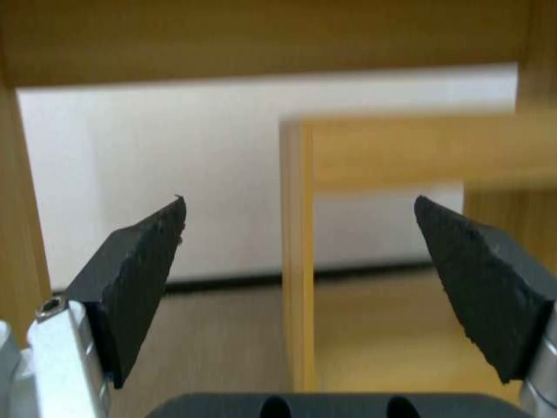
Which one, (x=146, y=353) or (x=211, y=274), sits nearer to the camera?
(x=146, y=353)

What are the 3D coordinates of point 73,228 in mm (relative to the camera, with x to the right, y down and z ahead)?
(-715, 50, 967)

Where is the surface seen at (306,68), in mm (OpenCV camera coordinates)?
(67, -255, 673)

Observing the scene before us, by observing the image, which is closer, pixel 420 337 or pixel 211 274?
pixel 420 337

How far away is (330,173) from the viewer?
0.404m

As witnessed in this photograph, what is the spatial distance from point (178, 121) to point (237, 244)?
1.252ft

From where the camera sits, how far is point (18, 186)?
649mm

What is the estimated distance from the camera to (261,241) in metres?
1.024

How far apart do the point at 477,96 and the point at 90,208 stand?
1427 mm

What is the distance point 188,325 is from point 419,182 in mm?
766

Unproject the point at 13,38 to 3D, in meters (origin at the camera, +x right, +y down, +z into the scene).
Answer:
(-0.592, -0.286, 0.619)

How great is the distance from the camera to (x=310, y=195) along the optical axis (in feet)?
1.332

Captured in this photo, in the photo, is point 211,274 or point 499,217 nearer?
point 499,217

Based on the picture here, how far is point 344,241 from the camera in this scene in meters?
1.031

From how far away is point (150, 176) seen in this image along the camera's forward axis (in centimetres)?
97.0

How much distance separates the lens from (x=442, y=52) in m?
0.687

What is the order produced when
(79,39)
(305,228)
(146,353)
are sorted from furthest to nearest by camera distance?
(146,353), (79,39), (305,228)

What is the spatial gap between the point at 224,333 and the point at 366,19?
760 millimetres

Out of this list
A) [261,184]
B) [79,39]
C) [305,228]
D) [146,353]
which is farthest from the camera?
[261,184]

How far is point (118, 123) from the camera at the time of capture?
3.087ft

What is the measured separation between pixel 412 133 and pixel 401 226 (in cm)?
69.7

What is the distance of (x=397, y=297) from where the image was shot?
82.2 centimetres

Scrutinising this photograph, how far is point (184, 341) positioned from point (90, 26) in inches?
25.94
